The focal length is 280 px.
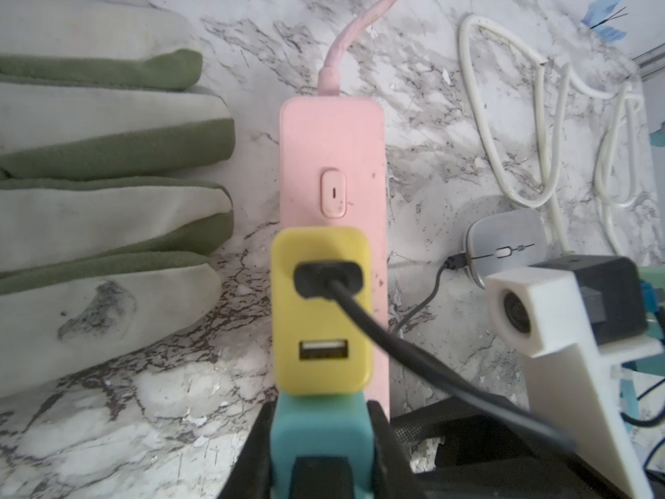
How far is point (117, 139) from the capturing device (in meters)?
0.109

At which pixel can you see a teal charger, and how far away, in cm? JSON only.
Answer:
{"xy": [321, 425], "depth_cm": 6.7}

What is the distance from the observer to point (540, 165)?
313 millimetres

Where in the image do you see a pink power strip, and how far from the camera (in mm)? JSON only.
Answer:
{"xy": [332, 151], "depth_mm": 111}

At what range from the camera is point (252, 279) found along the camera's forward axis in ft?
0.468

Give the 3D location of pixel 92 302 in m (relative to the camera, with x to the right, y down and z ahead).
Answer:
(-0.092, 0.019, 0.100)

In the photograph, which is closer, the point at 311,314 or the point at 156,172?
the point at 311,314

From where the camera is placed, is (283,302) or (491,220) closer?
(283,302)

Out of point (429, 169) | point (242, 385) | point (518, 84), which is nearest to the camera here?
point (242, 385)

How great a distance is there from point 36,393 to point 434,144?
26.4cm

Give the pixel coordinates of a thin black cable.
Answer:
(435,285)

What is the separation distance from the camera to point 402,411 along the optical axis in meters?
0.185

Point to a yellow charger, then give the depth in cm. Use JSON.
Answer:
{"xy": [321, 311], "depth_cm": 6.9}

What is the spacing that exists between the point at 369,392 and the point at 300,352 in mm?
55

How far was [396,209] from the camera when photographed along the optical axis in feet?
0.655

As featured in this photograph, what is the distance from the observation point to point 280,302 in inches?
2.67

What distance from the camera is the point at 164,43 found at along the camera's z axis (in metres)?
0.124

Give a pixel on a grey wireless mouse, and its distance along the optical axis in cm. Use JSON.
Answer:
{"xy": [506, 246], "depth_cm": 23.0}

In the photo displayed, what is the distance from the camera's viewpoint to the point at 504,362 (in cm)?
24.7

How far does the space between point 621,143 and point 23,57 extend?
0.645 m

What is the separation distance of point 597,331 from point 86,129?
20.9 centimetres

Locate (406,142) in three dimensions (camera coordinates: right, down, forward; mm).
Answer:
(53, -74, 211)
